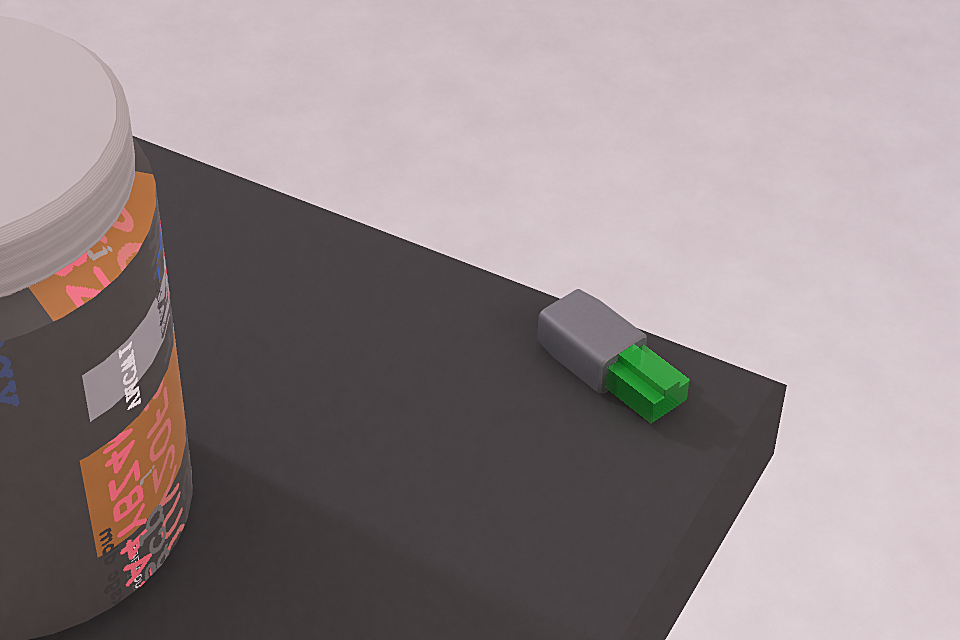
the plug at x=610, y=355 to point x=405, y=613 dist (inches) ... 3.1
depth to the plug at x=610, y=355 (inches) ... 16.8
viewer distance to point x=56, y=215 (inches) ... 12.5
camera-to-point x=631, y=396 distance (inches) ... 16.8
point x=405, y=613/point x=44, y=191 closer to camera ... point x=44, y=191
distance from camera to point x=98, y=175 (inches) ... 12.7
